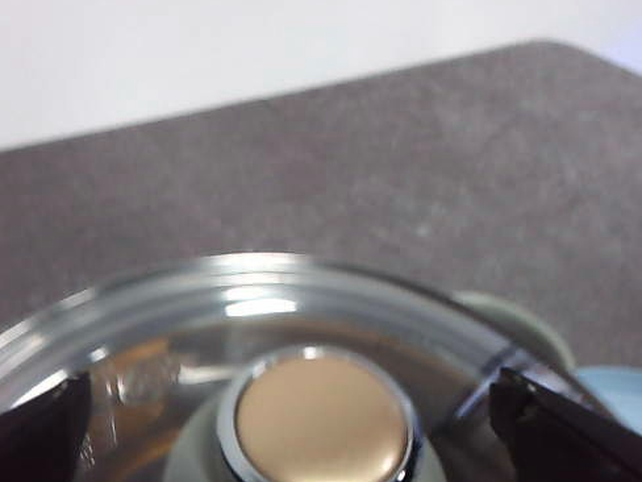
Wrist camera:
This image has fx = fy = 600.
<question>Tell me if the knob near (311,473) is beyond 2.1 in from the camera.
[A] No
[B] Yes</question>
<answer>B</answer>
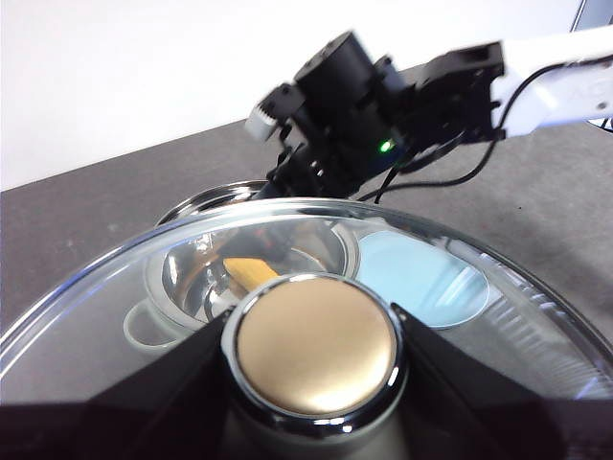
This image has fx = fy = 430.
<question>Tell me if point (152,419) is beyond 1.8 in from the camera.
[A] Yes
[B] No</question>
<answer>A</answer>
